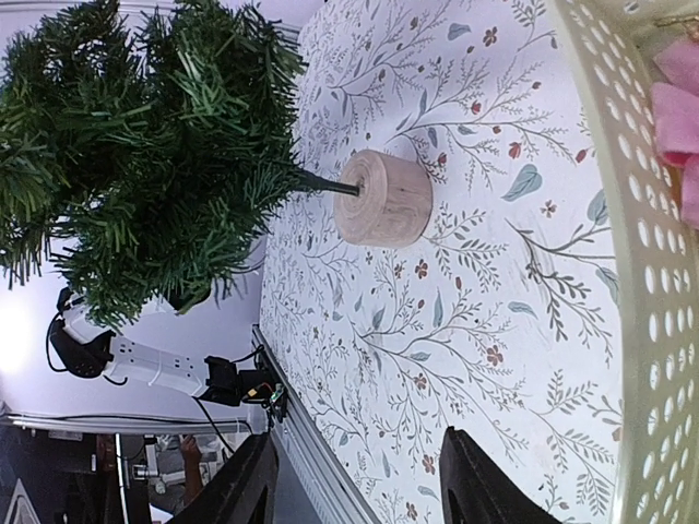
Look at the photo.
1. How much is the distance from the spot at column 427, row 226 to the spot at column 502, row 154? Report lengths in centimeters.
Straight-line distance, the spot at column 427, row 226 to the spot at column 502, row 154: 9.6 centimeters.
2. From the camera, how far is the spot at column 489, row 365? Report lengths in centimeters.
The scene depth at the spot at column 489, row 365 is 23.5 centimeters.
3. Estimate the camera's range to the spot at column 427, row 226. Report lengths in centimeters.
The camera's distance to the spot at column 427, row 226 comes out to 30.9 centimeters.
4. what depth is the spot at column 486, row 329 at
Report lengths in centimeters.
Measured from the camera, the spot at column 486, row 329 is 24.1 centimeters away.
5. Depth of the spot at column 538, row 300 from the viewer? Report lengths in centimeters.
Looking through the camera, the spot at column 538, row 300 is about 20.3 centimeters away.
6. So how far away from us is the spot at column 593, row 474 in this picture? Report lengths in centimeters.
In camera coordinates, the spot at column 593, row 474 has a depth of 15.1 centimeters.
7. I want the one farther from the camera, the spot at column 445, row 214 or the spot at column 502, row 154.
Ranking the spot at column 445, row 214 and the spot at column 502, row 154 by depth, the farther comes out as the spot at column 445, row 214.
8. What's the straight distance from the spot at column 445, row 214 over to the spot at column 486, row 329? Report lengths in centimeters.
The Euclidean distance from the spot at column 445, row 214 to the spot at column 486, row 329 measures 9.8 centimeters.
